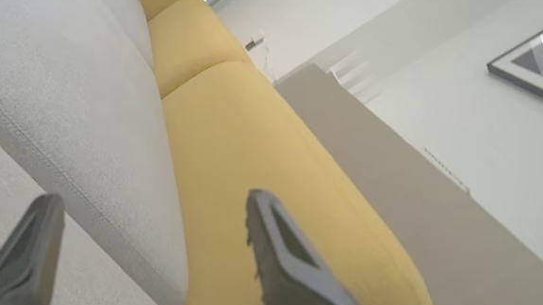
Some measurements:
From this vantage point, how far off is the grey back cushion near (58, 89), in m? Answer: 0.636 metres
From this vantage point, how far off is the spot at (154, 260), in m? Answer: 0.694 metres
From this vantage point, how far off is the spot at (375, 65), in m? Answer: 2.124 metres
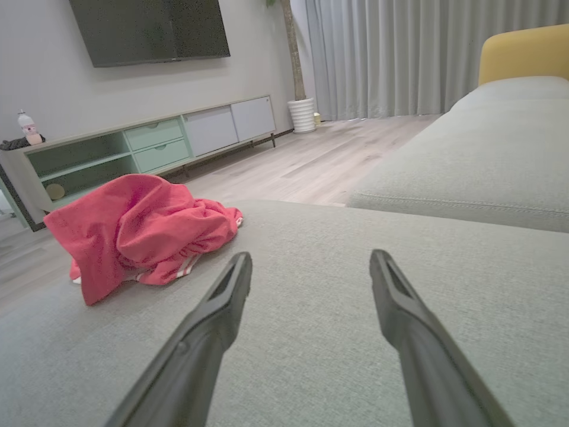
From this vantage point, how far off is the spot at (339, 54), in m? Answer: 3.742 metres
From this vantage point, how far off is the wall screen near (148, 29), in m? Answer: 2.289 metres
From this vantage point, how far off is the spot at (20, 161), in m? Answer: 1.612 metres
